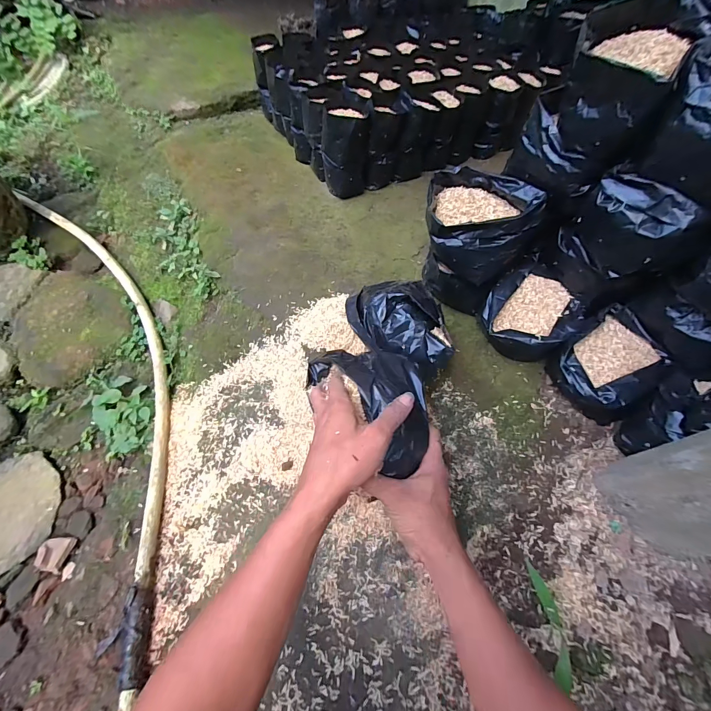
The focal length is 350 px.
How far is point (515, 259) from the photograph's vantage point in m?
0.56

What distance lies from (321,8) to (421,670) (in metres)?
1.44

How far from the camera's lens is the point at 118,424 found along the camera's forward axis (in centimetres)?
58.5

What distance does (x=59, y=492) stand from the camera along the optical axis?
547mm

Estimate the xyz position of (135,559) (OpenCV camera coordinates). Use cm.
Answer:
(-31.0, 28.8, 48.8)

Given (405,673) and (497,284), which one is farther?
(497,284)

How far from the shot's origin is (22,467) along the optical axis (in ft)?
1.83

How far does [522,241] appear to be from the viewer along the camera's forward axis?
1.740ft

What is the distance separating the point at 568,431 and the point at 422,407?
27.2 centimetres

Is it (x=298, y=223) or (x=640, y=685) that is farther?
(x=298, y=223)

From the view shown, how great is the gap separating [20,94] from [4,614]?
1473 mm

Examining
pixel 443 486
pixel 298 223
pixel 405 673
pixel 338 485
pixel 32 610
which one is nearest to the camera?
pixel 338 485

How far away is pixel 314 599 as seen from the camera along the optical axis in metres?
0.45

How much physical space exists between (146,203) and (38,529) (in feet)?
2.23

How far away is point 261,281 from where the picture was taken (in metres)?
0.65

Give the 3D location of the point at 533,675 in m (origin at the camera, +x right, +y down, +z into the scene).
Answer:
(0.143, 0.258, 0.279)

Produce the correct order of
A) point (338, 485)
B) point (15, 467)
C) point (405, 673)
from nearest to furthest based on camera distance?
1. point (338, 485)
2. point (405, 673)
3. point (15, 467)

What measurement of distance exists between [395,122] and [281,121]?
13.44 inches

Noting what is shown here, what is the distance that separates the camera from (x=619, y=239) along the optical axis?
0.44 metres

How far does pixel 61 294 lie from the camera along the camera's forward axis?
0.69 meters

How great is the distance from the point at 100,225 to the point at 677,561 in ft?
3.95

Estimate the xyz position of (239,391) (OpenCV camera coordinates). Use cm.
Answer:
(-20.1, 6.2, 59.8)
